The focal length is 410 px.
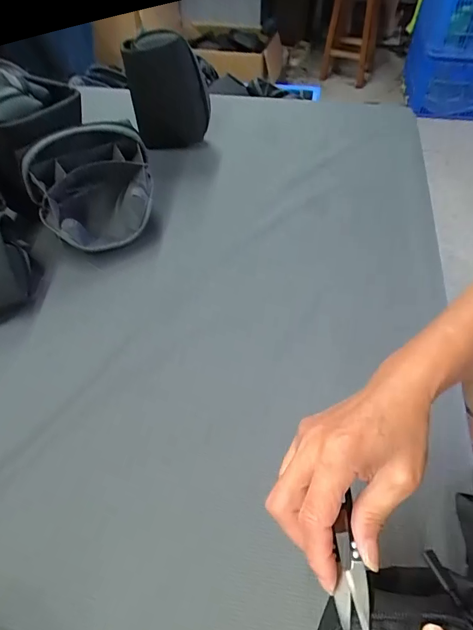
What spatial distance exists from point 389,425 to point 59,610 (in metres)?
0.43

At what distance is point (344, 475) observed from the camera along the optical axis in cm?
22.0

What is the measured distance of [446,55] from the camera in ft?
5.87

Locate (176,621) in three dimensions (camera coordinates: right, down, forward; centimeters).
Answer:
(-6.6, 33.9, 45.2)

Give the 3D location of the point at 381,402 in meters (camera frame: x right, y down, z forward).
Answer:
(0.087, 0.053, 0.247)

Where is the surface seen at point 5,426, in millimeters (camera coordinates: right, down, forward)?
(-293, 141, 519)

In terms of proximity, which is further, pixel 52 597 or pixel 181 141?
pixel 181 141

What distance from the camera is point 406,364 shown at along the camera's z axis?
0.27 meters

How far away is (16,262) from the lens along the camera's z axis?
0.51m

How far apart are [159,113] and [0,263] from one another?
17.56 inches

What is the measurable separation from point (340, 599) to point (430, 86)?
8.020 feet

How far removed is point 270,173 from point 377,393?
0.84 meters

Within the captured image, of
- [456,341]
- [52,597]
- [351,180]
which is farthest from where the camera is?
[351,180]

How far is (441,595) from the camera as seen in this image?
24.3 centimetres

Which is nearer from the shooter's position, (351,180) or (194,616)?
(194,616)

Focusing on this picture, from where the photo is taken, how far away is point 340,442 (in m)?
0.23

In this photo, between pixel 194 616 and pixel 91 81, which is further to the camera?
pixel 91 81

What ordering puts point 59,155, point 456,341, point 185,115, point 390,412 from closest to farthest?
point 390,412 → point 456,341 → point 59,155 → point 185,115

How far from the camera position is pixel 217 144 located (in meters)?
1.00

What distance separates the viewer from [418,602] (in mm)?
233

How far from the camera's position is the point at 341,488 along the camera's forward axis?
0.718ft

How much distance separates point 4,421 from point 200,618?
0.33 metres

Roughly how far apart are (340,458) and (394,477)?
0.04 meters
